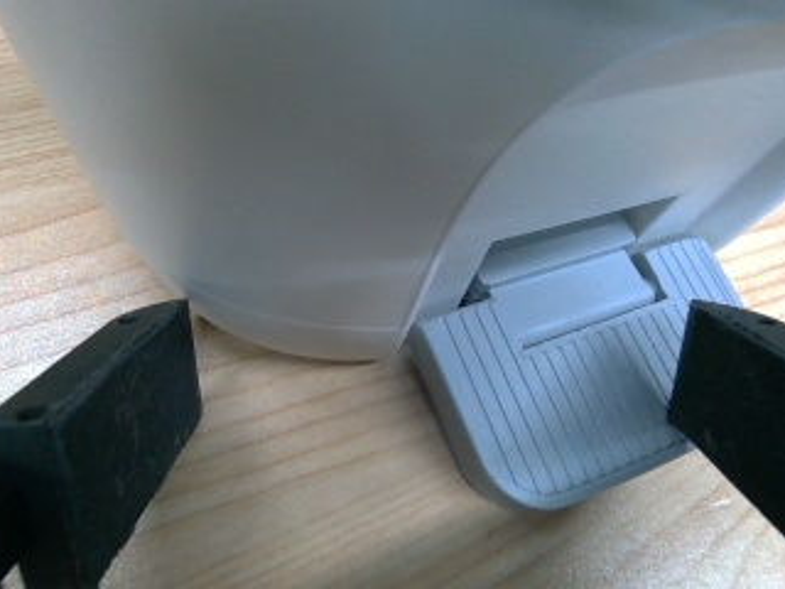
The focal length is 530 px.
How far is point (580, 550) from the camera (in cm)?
9.6
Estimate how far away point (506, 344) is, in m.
0.094
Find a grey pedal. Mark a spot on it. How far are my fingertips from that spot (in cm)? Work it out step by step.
Where the fingertips would meet: pixel (425, 330), depth ≈ 11.4 cm
Grey pedal: pixel (550, 403), depth ≈ 9.3 cm
Ahead = object depth − fingertip depth = 9.3 − 11.4 = -2.1 cm
Right of the fingertips ≈ 2.0 cm
Down from the fingertips ≈ 1.2 cm
Straight-line distance = √(ahead² + right² + down²) = √((-2.1)² + 2.0² + 1.2²) = 3.1 cm
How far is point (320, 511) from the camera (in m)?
0.093
